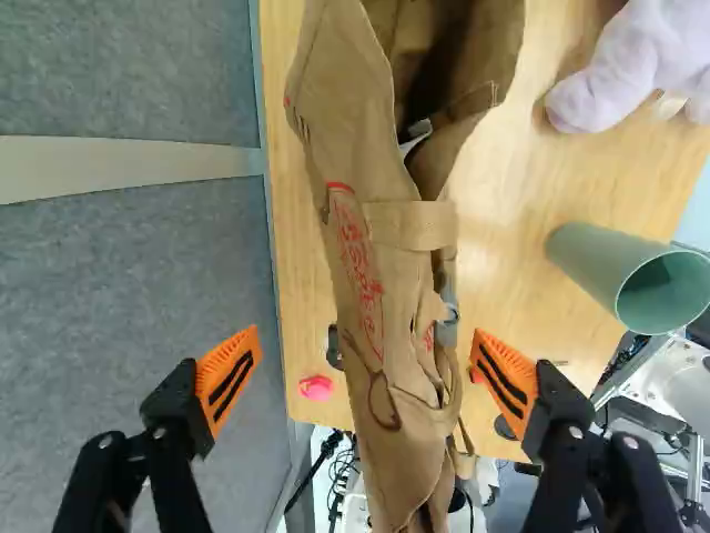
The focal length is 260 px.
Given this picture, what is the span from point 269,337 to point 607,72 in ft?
2.067

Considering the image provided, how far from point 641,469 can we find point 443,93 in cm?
18.3

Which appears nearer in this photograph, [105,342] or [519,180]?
[105,342]

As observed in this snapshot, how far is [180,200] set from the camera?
0.301 metres

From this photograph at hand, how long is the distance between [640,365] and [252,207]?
894mm

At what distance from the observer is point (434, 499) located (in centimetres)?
17.5

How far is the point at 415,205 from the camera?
0.108 m

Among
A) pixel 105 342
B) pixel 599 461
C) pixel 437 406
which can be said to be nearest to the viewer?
pixel 599 461

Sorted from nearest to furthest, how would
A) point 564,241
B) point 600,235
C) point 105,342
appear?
point 105,342
point 600,235
point 564,241

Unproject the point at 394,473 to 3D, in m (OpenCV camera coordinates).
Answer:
(0.022, 0.143, 0.191)

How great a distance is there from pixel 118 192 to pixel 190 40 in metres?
0.195

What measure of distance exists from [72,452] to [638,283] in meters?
0.599

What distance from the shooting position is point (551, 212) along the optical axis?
38.1cm

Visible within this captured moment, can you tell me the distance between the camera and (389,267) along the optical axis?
13.0cm

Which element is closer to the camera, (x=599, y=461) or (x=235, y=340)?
(x=599, y=461)

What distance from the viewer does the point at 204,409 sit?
118 mm

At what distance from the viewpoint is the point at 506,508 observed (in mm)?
1854

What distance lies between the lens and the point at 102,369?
235 mm

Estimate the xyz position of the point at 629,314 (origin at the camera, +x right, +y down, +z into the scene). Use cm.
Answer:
(28.8, 4.1, 28.0)

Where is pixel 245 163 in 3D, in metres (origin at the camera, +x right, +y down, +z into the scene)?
(-0.182, -0.174, 0.411)

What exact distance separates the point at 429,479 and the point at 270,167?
443 millimetres

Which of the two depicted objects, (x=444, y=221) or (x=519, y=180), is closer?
(x=444, y=221)

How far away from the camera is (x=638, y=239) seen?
26.2 centimetres
